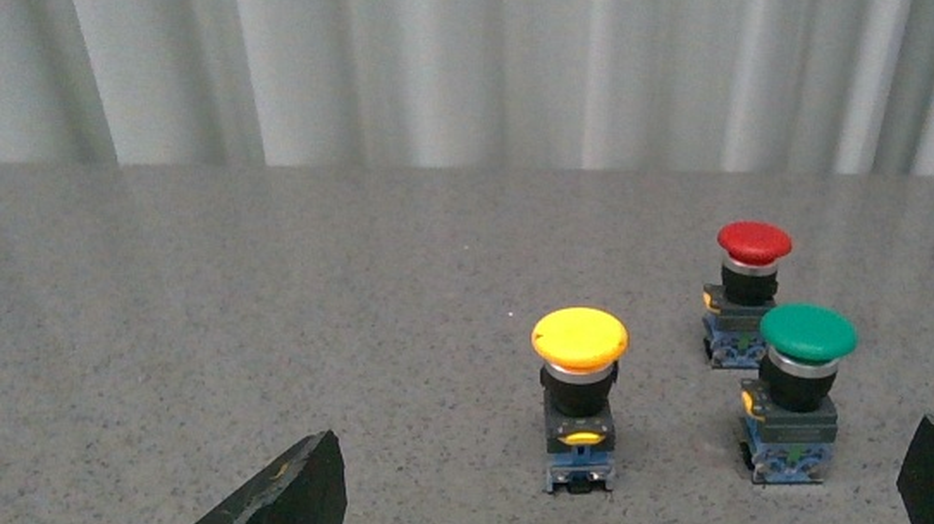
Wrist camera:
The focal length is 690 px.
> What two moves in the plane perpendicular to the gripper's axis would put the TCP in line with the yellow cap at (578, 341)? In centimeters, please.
right 0.3 cm, down 8.1 cm
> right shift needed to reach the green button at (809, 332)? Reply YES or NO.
YES
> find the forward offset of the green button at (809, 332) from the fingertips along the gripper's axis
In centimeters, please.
15.9 cm
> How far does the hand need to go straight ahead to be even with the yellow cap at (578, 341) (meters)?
0.154 m
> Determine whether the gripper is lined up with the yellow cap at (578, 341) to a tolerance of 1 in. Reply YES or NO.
NO
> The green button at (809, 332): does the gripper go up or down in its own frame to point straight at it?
down
